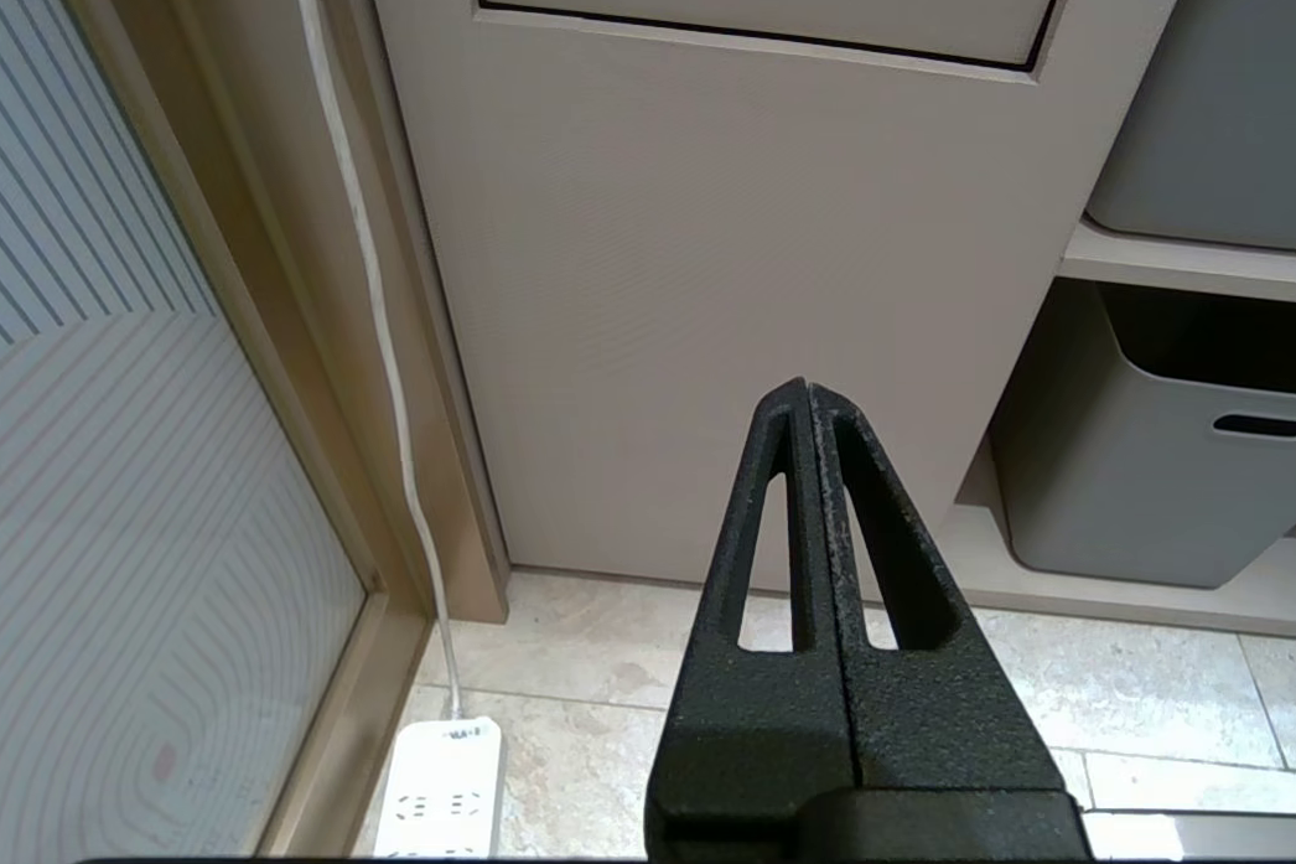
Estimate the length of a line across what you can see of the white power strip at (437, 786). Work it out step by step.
True size: about 9.7 cm
Edge pixels: (387, 785), (499, 789)
Size in the image = sqrt((499 - 387)^2 + (789 - 785)^2) = 112 px
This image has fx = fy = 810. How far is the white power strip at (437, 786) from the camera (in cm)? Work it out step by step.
Depth = focal length * true size / size in the image = 810 * 9.7 / 112 = 70.2 cm
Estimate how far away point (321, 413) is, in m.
0.587
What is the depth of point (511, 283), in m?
0.577
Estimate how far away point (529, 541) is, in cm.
85.4
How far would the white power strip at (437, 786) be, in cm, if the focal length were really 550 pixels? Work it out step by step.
Depth = focal length * true size / size in the image = 550 * 9.7 / 112 = 47.6 cm
